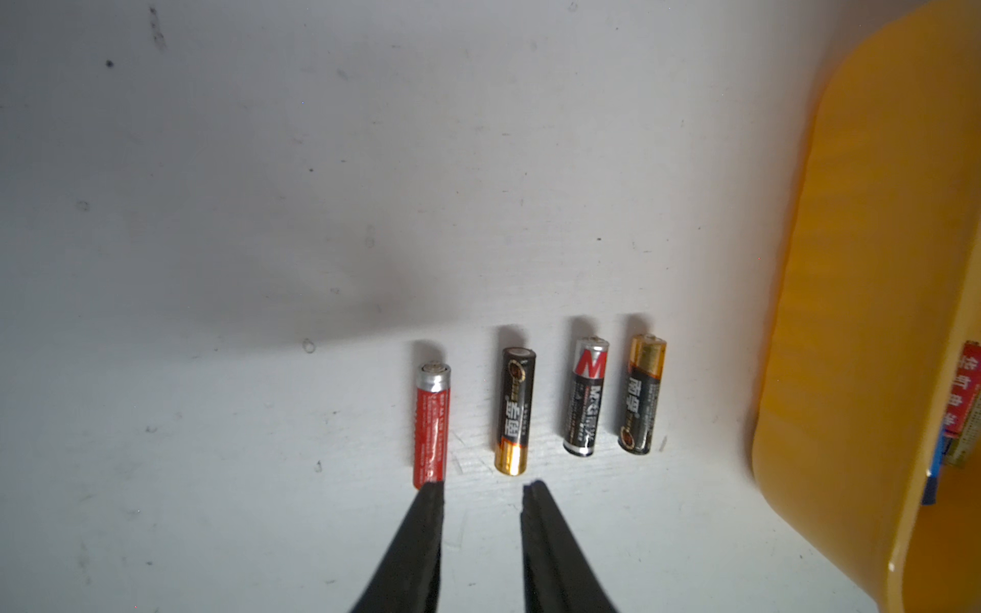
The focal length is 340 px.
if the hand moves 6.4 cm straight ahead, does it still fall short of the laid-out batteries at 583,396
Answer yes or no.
No.

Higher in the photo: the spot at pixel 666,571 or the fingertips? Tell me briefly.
The fingertips are higher in the photo.

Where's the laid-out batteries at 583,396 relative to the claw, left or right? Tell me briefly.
The laid-out batteries at 583,396 is positioned to the gripper's right.

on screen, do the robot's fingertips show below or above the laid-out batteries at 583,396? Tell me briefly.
The robot's fingertips appear below the laid-out batteries at 583,396 in the image.

